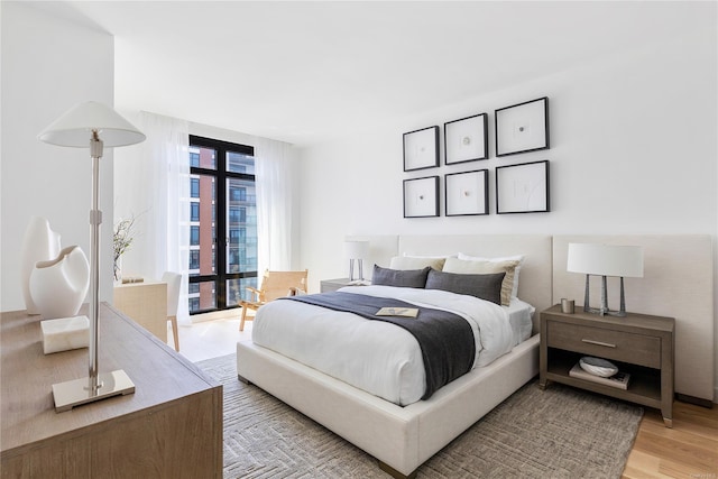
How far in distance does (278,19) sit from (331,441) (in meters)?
2.69

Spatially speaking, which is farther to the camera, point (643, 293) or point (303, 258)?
point (303, 258)

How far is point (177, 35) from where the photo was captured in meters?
2.55

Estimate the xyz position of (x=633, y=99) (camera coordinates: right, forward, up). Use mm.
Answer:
(2137, 2768, 1093)

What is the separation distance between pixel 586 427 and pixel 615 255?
3.71 feet

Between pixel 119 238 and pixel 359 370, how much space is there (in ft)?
10.4

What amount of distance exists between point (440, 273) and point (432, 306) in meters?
0.72

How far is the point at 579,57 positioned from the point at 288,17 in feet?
7.50

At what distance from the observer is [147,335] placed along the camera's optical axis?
50.6 inches

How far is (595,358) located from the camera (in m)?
2.66

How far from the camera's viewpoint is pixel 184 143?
4.47m

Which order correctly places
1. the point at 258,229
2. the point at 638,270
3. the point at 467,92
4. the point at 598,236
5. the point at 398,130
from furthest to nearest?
the point at 258,229, the point at 398,130, the point at 467,92, the point at 598,236, the point at 638,270

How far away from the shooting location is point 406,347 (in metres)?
1.87

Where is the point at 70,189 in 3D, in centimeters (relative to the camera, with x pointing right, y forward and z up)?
(-204, 251, 36)

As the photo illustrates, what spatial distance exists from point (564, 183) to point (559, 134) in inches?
17.3

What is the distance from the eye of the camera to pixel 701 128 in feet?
8.22

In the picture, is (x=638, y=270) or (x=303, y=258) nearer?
(x=638, y=270)

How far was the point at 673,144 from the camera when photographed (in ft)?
8.55

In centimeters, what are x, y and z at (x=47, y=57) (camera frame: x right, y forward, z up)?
(-212, 242, 124)

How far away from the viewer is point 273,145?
534 centimetres

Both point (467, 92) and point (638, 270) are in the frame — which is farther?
point (467, 92)

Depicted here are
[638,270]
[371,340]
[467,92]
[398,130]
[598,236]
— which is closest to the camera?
[371,340]

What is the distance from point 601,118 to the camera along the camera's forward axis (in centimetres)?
290
